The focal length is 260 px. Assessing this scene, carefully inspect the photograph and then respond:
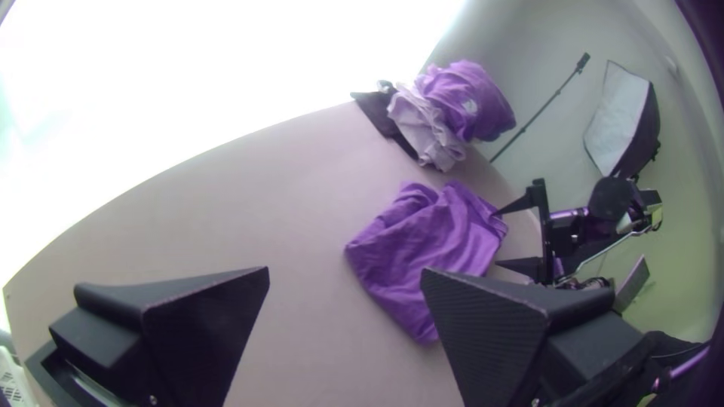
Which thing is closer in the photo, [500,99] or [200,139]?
[200,139]

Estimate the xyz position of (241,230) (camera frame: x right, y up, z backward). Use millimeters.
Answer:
(-147, -31, -355)

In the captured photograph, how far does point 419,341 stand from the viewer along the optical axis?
351mm

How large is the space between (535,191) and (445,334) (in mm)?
351

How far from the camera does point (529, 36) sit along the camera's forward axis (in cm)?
104.1

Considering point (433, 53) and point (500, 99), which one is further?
point (433, 53)

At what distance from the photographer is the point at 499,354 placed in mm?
53

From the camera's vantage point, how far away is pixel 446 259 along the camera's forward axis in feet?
1.309

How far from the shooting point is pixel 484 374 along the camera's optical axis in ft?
0.191

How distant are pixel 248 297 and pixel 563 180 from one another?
1923 millimetres

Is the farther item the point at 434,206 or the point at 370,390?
the point at 434,206

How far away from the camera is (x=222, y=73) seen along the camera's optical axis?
419 mm

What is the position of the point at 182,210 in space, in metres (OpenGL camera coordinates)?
(-0.240, -0.003, -0.334)

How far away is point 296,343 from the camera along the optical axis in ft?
0.980

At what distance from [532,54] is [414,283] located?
5.630 feet

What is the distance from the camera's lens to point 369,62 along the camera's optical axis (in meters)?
0.736

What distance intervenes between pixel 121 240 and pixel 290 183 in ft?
0.966
